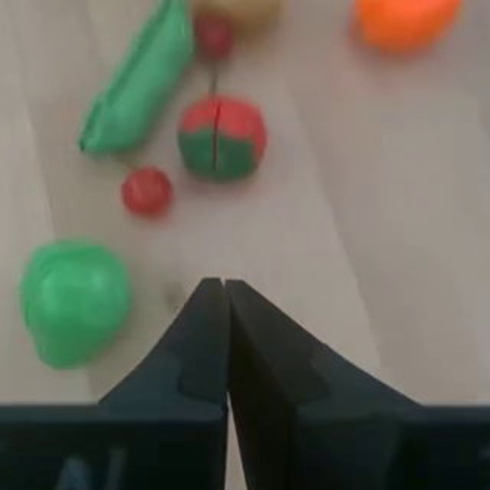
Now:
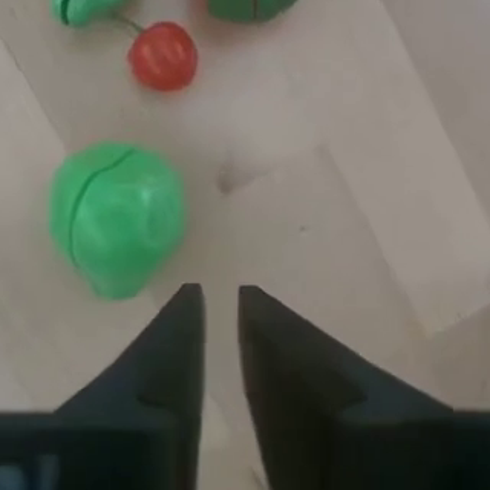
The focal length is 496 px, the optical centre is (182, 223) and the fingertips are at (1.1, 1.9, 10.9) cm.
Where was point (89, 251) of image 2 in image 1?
[40, 313]
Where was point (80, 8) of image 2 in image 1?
[95, 142]
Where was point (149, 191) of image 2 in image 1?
[100, 278]
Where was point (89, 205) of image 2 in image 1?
[53, 278]
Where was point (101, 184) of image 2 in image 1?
[66, 264]
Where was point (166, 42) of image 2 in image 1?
[150, 181]
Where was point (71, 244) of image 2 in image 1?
[28, 303]
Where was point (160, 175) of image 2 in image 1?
[112, 270]
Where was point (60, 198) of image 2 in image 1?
[31, 266]
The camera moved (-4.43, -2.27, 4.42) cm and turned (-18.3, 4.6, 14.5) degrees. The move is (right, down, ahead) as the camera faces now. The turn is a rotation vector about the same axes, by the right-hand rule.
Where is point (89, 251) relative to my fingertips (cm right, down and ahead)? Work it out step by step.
Same point in image 1: (40, 313)
Lens distortion: small
With the camera's turn undone = (40, 313) rotated by (18.3, -4.6, -14.5) degrees = (6, 193)
Parallax in x = 6 - 89 = -83 px
Pixels from centre = 6 - 182 = -176 px
Depth = (focal length * move right - pixels from centre * move ahead) / parallax = (496 * (-4.43) - (-176) * 4.42) / (-83) = (-2197.28 - (-777.92)) / (-83) = -1419.36 / (-83) = 17.1 cm
Right of the camera = (x - centre x) * depth / focal length = (89 - 182) * 17.1 / 496 = -3.2 cm
Down from the camera = (y - centre y) * depth / focal length = (251 - 223) * 17.1 / 496 = 1.0 cm
From the fingertips = (right, down, depth) - fingertips = (-3.2, 1.0, 17.1) - (1.1, 1.9, 10.9) = (-4.3, -0.9, 6.2) cm
Between the fingers? no
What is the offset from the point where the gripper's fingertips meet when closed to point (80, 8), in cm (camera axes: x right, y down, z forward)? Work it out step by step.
Same point in image 1: (95, 142)
Lens distortion: small
With the camera's turn undone = (95, 142) rotated by (18.3, -4.6, -14.5) degrees = (0, -3)
Parallax in x = 0 - 80 = -80 px
Pixels from centre = 0 - 182 = -182 px
Depth = (focal length * move right - pixels from centre * move ahead) / parallax = (496 * (-4.43) - (-182) * 4.42) / (-80) = (-2197.28 - (-804.44)) / (-80) = -1392.84 / (-80) = 17.4 cm
Right of the camera = (x - centre x) * depth / focal length = (80 - 182) * 17.4 / 496 = -3.6 cm
Down from the camera = (y - centre y) * depth / focal length = (8 - 223) * 17.4 / 496 = -7.5 cm
From the fingertips = (right, down, depth) - fingertips = (-3.6, -7.5, 17.4) - (1.1, 1.9, 10.9) = (-4.7, -9.4, 6.5) cm
Between the fingers? no
